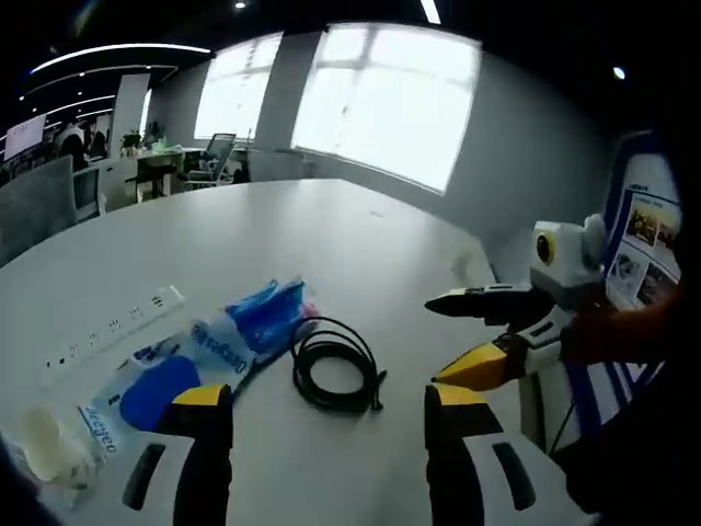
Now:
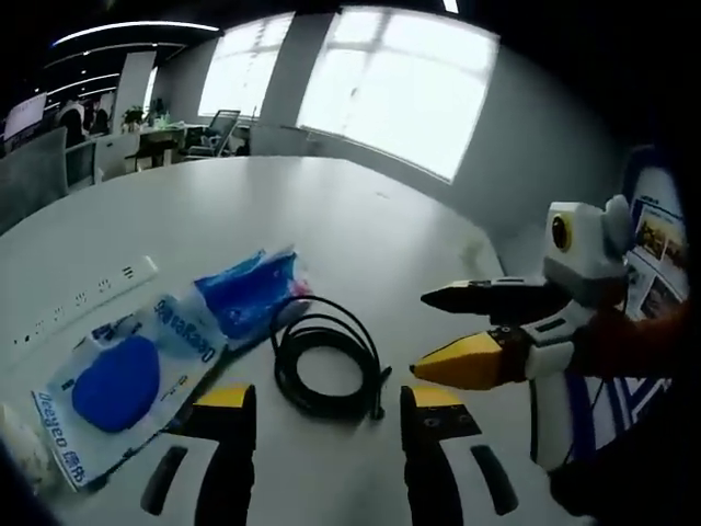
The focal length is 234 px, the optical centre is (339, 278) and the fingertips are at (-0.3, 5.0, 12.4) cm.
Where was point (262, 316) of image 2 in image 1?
[281, 334]
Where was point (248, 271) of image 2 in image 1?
[266, 299]
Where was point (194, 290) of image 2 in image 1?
[225, 317]
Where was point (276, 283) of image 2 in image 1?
[288, 307]
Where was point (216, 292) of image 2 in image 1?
[242, 317]
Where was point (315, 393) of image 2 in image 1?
[325, 392]
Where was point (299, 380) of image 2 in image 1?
[312, 382]
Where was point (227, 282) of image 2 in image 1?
[250, 309]
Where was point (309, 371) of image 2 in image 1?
[320, 375]
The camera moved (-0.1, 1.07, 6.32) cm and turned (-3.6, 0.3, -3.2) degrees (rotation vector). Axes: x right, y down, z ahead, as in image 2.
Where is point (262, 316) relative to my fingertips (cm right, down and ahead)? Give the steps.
In image 1: (281, 334)
Lens distortion: small
With the camera's turn undone = (281, 334) rotated by (3.6, -0.3, 3.2) degrees = (278, 315)
Parallax in x = 278 - 262 = 16 px
Pixels from centre = 278 - 339 = -61 px
Depth = (focal length · move right - pixels from centre · move ahead) / parallax = (234 · (-0.1) - (-61) · 6.32) / 16 = (-23.4 - (-385.52)) / 16 = 362.12 / 16 = 22.6 cm
Right of the camera ≈ -7.9 cm
Down from the camera ≈ 3.9 cm
Offset = (right, down, depth) - fingertips = (-7.9, 3.9, 22.6) - (-0.3, 5.0, 12.4) = (-7.6, -1.1, 10.2) cm
Would closing now pinch that exact spot? no
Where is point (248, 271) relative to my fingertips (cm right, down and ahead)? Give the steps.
In image 1: (266, 299)
Lens distortion: too large to triangulate
Depth by eye ≈ 23.5 cm
Right of the camera ≈ -9.7 cm
Down from the camera ≈ -0.7 cm
Offset = (right, down, depth) - fingertips = (-9.7, -0.7, 23.5) - (-0.3, 5.0, 12.4) = (-9.4, -5.7, 11.1) cm
Would closing now pinch that exact spot? no
